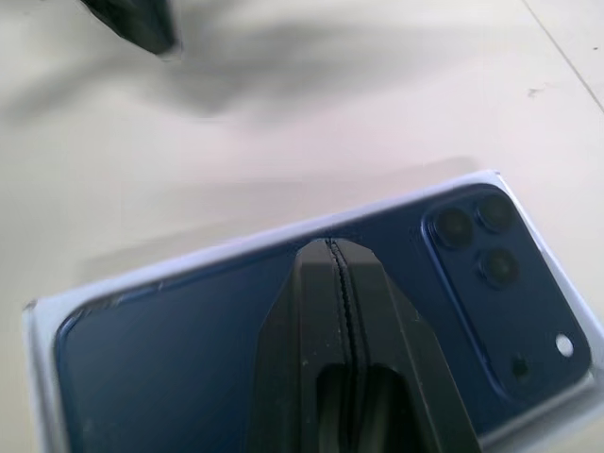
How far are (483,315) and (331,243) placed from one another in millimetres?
70

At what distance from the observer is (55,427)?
89mm

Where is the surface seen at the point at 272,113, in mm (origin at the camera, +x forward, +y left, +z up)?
(178, 12, 54)

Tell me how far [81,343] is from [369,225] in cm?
9.5

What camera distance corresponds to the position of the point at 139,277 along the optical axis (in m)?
0.109

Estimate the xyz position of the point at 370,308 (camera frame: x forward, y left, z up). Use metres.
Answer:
(0.067, -0.013, -0.015)

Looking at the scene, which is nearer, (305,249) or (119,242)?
(305,249)

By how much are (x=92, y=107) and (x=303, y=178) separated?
0.318 feet

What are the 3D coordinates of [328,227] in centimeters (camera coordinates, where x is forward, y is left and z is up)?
(13.0, -1.1, -0.1)

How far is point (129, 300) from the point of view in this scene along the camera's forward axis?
10.4cm

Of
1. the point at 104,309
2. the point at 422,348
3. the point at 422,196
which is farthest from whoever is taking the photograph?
the point at 422,196

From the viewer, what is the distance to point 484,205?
14.0cm

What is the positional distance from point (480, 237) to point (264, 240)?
0.256 feet

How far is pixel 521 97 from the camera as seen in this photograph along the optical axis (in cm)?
21.6

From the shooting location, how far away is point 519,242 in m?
0.138

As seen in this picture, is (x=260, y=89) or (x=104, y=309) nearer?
(x=104, y=309)

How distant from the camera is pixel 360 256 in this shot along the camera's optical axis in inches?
3.13

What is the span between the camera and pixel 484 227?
136mm

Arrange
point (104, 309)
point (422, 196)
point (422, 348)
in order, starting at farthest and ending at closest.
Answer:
1. point (422, 196)
2. point (104, 309)
3. point (422, 348)

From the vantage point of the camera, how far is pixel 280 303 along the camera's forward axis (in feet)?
0.227

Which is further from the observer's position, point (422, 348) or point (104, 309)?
point (104, 309)

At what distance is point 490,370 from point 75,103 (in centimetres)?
19.1

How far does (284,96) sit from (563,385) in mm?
163
